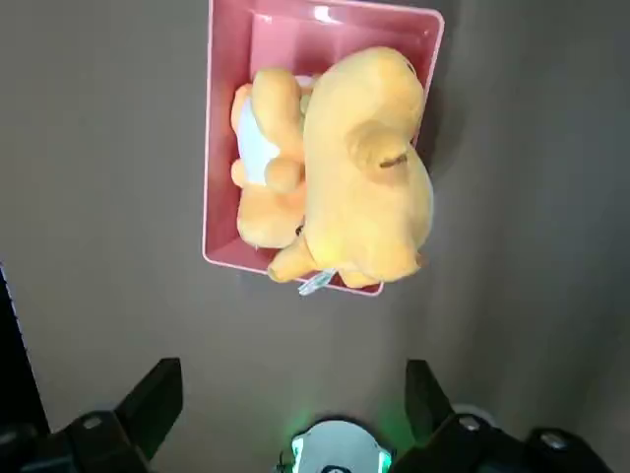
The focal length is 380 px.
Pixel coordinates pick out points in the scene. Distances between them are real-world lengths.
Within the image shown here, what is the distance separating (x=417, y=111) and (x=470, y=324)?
358mm

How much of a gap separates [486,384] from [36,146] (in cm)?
82.0

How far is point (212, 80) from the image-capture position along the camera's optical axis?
0.428 m

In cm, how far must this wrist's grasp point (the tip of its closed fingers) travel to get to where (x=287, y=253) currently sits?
21.7

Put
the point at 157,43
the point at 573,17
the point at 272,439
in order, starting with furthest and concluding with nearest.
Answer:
1. the point at 272,439
2. the point at 157,43
3. the point at 573,17

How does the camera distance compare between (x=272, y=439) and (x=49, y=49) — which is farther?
(x=272, y=439)

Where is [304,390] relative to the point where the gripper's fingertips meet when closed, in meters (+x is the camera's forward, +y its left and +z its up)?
(0.530, 0.013, -0.217)

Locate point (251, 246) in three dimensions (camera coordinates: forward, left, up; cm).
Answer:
(55.2, 9.4, -0.7)

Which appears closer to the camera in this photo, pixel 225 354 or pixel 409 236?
pixel 409 236

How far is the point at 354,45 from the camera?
0.475 metres

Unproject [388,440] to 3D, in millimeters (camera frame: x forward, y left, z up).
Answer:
(696, -131, -365)

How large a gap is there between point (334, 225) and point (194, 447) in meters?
0.687

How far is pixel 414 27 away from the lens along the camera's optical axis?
417 millimetres

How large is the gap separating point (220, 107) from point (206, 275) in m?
0.287

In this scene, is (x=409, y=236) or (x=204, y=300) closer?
(x=409, y=236)

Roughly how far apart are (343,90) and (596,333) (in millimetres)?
516

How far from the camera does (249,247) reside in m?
0.549

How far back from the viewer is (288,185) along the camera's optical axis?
40.9cm

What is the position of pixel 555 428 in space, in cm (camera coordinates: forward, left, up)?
(62.6, -39.6, -30.8)

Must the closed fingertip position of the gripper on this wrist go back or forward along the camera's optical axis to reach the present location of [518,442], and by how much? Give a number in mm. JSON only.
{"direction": "back", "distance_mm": 59}

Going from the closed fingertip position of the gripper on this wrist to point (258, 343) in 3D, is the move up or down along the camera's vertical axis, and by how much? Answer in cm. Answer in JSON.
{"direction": "down", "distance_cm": 12.6}

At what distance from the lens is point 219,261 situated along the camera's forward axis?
1.662 feet

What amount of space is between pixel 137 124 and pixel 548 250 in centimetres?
61.7

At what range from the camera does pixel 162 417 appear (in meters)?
0.125

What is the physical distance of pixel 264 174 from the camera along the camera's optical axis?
1.350ft

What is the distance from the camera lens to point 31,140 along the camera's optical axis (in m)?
0.601

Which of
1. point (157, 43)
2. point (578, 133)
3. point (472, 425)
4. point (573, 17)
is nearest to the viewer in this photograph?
point (472, 425)
